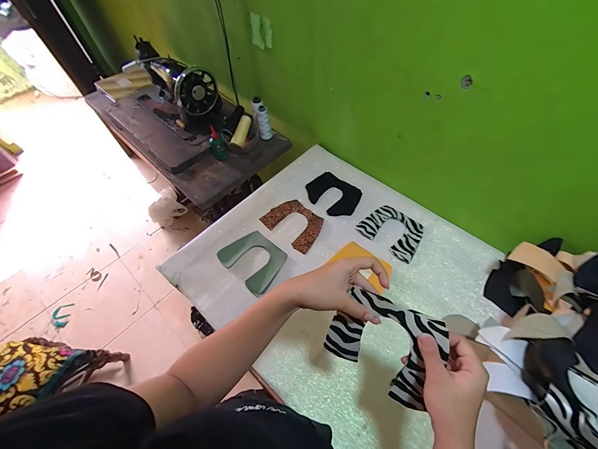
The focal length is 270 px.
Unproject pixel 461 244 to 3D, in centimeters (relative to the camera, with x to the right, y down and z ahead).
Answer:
(41.8, 5.0, 68.9)

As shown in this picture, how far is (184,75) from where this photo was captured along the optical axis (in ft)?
2.54

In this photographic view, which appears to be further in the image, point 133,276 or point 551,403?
point 133,276

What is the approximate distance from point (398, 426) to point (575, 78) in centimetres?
64.6

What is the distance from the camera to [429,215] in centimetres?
74.6

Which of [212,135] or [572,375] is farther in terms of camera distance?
[212,135]

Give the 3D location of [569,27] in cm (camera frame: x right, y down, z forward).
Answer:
(38.6, -28.2, 38.3)

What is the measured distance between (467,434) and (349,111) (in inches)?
28.18

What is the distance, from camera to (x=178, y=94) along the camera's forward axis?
31.18 inches

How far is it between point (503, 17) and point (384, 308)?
48.7 centimetres

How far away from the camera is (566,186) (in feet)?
1.62

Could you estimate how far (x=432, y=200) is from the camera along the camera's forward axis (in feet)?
2.39

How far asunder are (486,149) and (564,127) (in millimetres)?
118

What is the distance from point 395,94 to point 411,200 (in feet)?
0.99

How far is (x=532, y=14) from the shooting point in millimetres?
399

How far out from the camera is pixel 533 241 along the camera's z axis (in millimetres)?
582

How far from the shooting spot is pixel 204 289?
65.3cm

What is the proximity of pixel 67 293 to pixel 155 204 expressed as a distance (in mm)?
667

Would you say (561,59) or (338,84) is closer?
(561,59)

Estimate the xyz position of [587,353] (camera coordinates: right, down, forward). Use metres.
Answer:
(0.448, 0.199, 0.416)

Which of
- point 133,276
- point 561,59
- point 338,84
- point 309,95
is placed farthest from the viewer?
point 133,276

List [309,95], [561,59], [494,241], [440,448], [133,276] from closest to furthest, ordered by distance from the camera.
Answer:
[440,448], [561,59], [494,241], [309,95], [133,276]

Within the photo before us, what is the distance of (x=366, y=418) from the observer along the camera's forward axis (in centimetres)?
49.7
